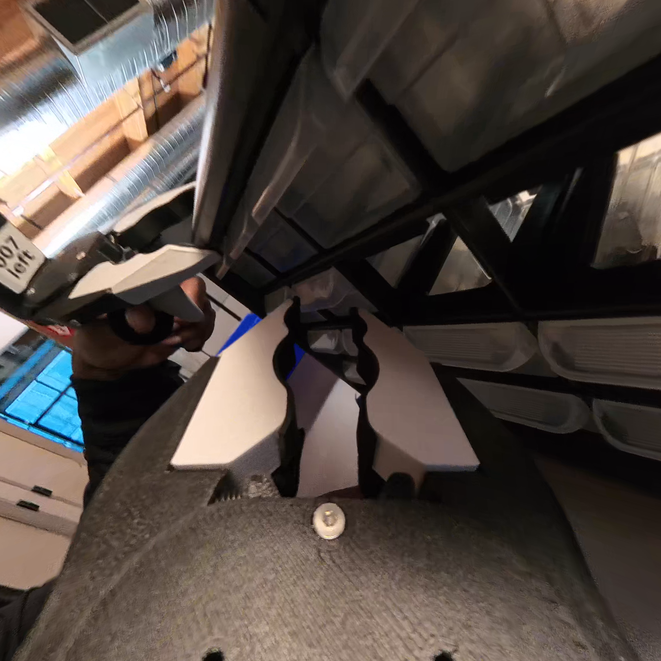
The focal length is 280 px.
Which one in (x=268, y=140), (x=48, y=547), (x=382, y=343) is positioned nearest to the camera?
(x=268, y=140)

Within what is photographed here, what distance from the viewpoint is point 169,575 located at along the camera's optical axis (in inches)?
1.72

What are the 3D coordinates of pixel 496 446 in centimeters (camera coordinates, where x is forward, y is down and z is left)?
(6.9, 2.9, -4.1)

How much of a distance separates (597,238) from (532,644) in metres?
0.097

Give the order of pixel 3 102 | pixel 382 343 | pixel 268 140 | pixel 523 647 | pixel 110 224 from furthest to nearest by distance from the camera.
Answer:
pixel 110 224 > pixel 3 102 > pixel 382 343 > pixel 268 140 > pixel 523 647

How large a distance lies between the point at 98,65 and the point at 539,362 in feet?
10.217

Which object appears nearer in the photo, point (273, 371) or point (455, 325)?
point (273, 371)

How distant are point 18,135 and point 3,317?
242.3 centimetres

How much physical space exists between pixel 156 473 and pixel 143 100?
5.346 metres

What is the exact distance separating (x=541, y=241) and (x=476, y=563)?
95 mm

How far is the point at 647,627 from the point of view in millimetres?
101

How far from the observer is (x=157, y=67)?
8.858ft

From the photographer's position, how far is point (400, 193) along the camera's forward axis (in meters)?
0.076

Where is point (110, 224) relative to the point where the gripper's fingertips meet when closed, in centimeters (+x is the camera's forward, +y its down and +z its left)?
(387.1, -152.1, 318.8)

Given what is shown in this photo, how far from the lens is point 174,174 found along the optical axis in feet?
15.781

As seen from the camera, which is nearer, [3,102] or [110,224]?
[3,102]

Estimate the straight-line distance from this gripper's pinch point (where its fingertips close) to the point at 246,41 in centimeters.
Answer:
10.9

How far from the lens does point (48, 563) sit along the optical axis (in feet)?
6.563

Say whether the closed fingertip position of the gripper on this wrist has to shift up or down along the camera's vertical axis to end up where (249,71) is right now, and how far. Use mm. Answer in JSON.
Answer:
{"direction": "up", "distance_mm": 39}

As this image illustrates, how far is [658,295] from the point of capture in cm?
6.2

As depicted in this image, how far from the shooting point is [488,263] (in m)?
0.080

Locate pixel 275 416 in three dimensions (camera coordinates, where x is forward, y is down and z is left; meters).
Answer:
(0.074, 0.023, 0.015)

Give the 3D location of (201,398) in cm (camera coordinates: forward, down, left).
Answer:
(7.9, 1.9, 3.7)

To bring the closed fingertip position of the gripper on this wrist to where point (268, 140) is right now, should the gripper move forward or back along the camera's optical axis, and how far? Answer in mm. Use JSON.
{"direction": "back", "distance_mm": 75}

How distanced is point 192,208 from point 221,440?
188 mm

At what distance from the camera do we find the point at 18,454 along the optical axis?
273.0cm

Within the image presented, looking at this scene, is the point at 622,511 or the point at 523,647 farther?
the point at 622,511
